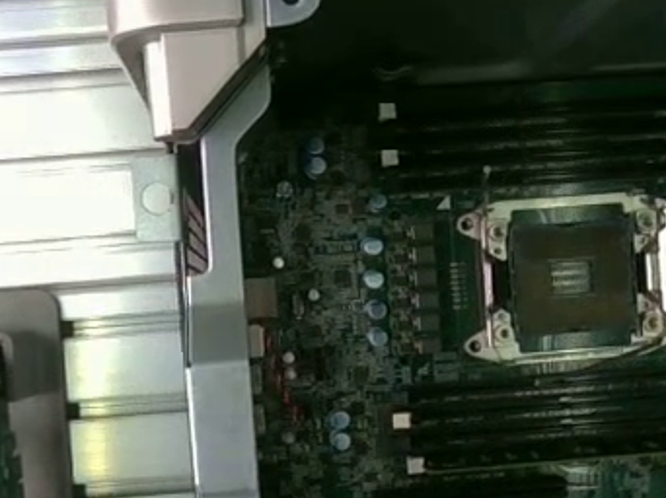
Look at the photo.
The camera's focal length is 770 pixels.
farther from camera: pixel (215, 360) than pixel (98, 487)? (yes/no)
no
farther from camera: pixel (12, 86) than pixel (203, 104)? (yes/no)
yes
farther from camera: pixel (152, 214) than pixel (314, 452)? (yes/no)
no
